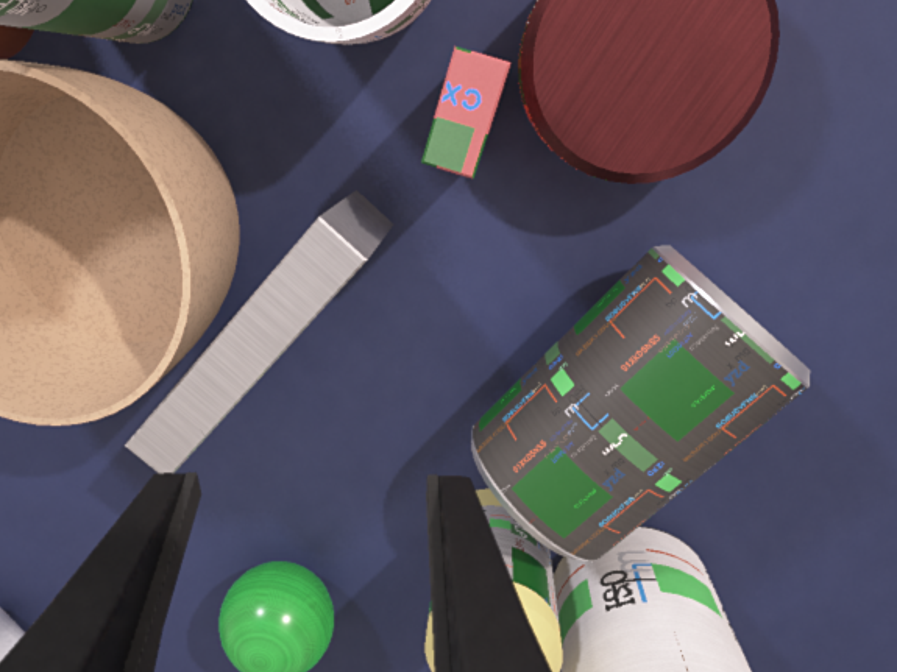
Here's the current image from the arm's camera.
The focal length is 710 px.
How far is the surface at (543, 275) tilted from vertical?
90 degrees.
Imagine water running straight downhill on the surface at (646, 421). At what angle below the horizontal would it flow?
10 degrees.
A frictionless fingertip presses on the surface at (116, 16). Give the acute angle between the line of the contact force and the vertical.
90 degrees.
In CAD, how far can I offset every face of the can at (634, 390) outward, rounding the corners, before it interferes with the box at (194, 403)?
79 millimetres.
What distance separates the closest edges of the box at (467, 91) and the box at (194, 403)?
36 millimetres.
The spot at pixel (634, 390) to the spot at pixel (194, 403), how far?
160 millimetres.
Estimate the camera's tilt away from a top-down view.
19 degrees.
